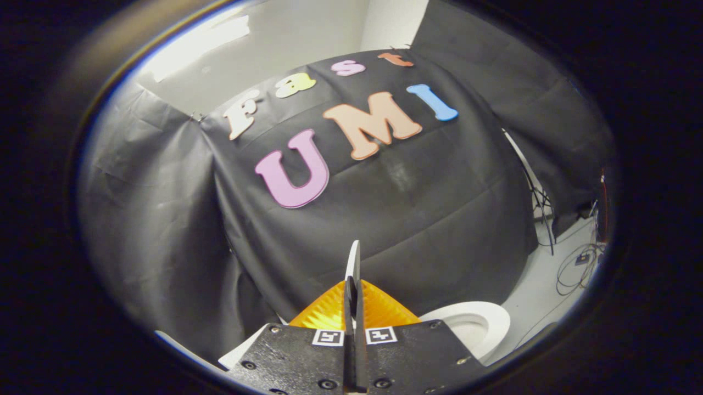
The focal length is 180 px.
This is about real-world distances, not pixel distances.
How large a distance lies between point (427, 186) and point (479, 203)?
23.0cm

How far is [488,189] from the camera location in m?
0.565

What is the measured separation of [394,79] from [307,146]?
2.218 feet

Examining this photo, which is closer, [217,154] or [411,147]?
[411,147]

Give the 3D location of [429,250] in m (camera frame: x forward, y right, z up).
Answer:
(0.542, 0.248, -0.193)

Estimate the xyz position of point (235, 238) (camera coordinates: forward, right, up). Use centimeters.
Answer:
(56.7, -47.9, -17.1)

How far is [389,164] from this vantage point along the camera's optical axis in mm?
620

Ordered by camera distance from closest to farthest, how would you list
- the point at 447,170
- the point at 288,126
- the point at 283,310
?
the point at 283,310, the point at 447,170, the point at 288,126

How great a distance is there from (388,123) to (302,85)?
2.228ft

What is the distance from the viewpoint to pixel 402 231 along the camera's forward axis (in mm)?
563

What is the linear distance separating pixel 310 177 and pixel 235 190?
38.8cm

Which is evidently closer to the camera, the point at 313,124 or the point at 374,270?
the point at 374,270

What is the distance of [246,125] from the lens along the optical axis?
79.7 centimetres

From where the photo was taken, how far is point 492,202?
0.554 metres

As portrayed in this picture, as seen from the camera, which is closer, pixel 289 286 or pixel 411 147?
pixel 289 286

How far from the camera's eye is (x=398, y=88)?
2.375ft

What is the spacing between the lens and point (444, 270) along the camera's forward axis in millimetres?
525

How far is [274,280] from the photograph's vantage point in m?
0.525

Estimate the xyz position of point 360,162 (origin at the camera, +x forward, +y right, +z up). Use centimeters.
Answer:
(63.4, 1.5, 16.5)

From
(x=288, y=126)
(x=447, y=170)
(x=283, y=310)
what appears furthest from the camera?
(x=288, y=126)

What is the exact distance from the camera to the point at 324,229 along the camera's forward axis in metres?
0.585

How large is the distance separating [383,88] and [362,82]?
140mm

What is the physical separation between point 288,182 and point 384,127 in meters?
0.461
